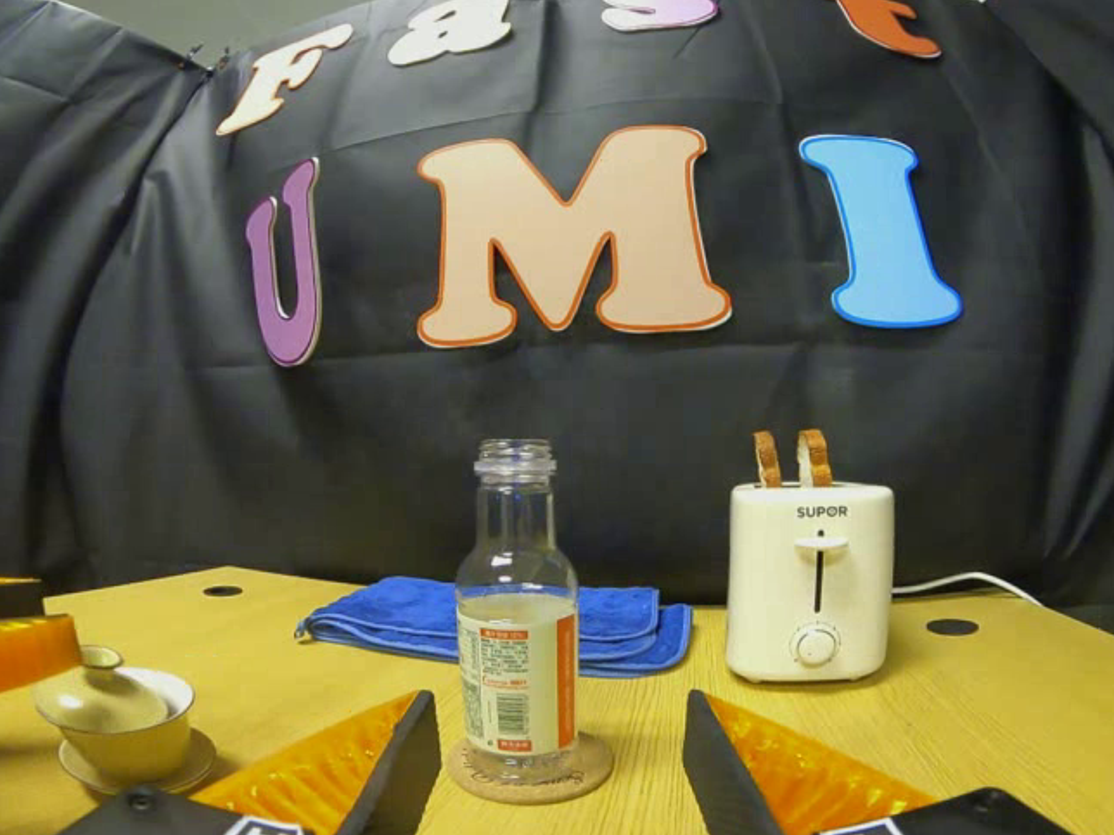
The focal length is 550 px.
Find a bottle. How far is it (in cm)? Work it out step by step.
Location: (514, 576)
Opposite edges: (457, 612), (576, 612)
Span in pixels = 576 - 457 = 119 px
Actual span ≈ 5.5 cm
Distance from the camera = focal length · actual span / span in pixels = 550 · 5.5 / 119 = 25.4 cm
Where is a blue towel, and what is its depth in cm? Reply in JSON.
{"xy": [391, 616], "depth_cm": 50.0}
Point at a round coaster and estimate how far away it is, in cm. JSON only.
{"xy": [592, 754], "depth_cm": 27.7}
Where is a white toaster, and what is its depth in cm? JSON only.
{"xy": [806, 533], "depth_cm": 34.6}
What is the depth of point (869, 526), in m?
0.334
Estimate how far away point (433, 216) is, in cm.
64.5
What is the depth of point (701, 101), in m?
0.551
